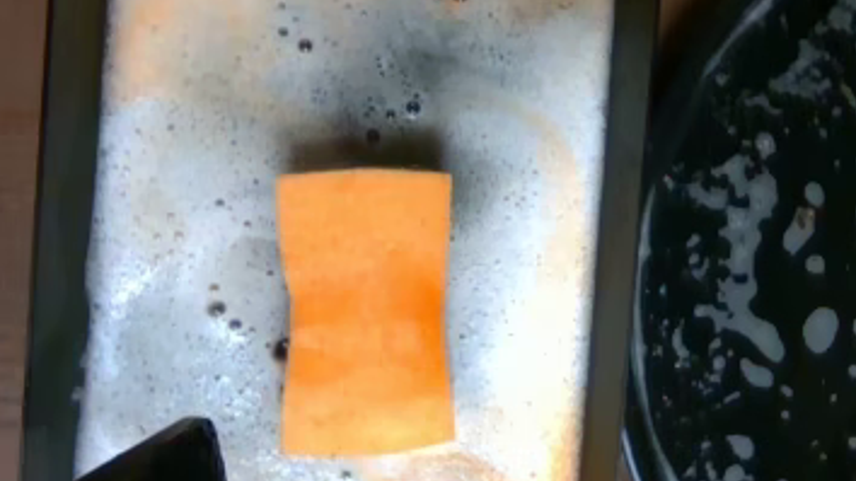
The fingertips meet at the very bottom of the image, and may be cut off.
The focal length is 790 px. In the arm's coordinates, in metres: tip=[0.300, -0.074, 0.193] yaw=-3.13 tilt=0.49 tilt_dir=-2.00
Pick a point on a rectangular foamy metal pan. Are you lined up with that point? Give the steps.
Rectangular foamy metal pan: at (78, 184)
Going straight down, the gripper lands at: (423, 280)
Gap right in the picture ≈ -0.110 m
Gap up in the picture ≈ 0.030 m
Picture right, in the arm's axes = (cos(yaw), sin(yaw)) = (cos(-3.13), sin(-3.13)) = (-1.000, -0.012)
Picture up, in the arm's axes = (-sin(yaw), cos(yaw)) = (0.012, -1.000)
Move = gap right × picture right + gap up × picture up = -0.110 × (-1.000, -0.012) + 0.030 × (0.012, -1.000) = (0.110, -0.029) m
Goal = tip + move = (0.300, -0.074) + (0.110, -0.029) = (0.410, -0.103) m
Distance to move = √(0.110² + (-0.029)²) = 0.114 m
Lined up (within 0.02 m)? 0.114 ≥ 0.02, so no
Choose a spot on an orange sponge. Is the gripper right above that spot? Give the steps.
Orange sponge: at (366, 310)
Going straight down, the gripper lands at: (423, 280)
Gap right in the picture ≈ -0.018 m
Gap up in the picture ≈ -0.010 m
Picture right, in the arm's axes = (cos(yaw), sin(yaw)) = (cos(-3.13), sin(-3.13)) = (-1.000, -0.012)
Picture up, in the arm's axes = (-sin(yaw), cos(yaw)) = (0.012, -1.000)
Move = gap right × picture right + gap up × picture up = -0.018 × (-1.000, -0.012) + (-0.010) × (0.012, -1.000) = (0.018, 0.010) m
Goal = tip + move = (0.300, -0.074) + (0.018, 0.010) = (0.318, -0.064) m
Distance to move = √(0.018² + 0.010²) = 0.021 m
Lined up (within 0.02 m)? 0.021 ≥ 0.02, so no
